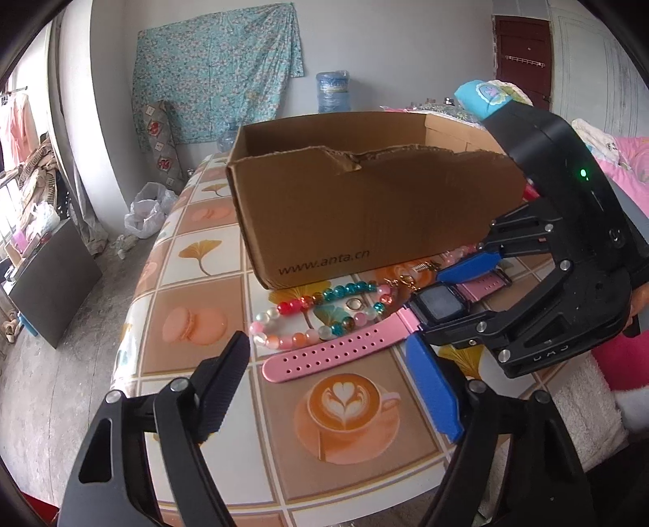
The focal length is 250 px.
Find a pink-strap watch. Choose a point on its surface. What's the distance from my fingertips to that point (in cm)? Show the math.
Where the fingertips would meet: pixel (324, 337), depth: about 13.1 cm
Pink-strap watch: pixel (291, 365), depth: about 15.4 cm
Ahead = object depth - fingertip depth = 15.4 - 13.1 = 2.3 cm
Right of the fingertips: about -2.1 cm
Down from the fingertips: about 2.5 cm
Straight-line distance = sqrt(ahead^2 + right^2 + down^2) = sqrt(2.3^2 + (-2.1)^2 + 2.5^2) = 4.0 cm
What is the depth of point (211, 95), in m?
1.355
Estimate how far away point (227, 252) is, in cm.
25.2
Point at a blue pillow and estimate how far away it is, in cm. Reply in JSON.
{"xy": [481, 97], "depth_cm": 57.6}
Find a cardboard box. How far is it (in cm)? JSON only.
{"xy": [334, 194], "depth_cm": 16.0}
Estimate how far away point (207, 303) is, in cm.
19.9
